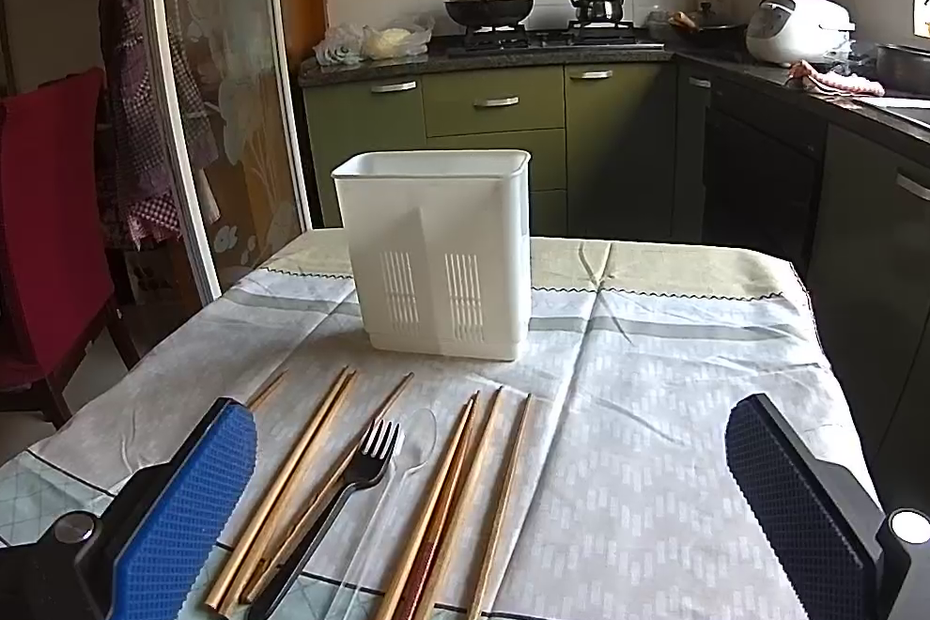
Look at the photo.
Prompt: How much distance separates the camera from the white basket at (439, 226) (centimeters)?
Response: Approximately 41.8 cm.

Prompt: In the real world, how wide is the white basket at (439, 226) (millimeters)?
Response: Just about 140 mm.

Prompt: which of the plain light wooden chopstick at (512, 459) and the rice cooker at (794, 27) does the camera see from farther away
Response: The rice cooker is further.

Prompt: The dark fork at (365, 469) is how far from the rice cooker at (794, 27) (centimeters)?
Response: Best guess: 158.3 cm.

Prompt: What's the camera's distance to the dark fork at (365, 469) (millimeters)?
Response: Somewhere near 354 mm.

